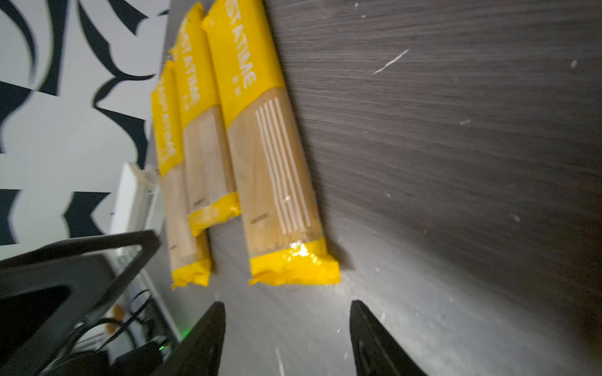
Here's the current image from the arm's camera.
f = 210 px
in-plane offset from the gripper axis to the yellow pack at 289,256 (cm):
right by 0.3 and down by 3.4
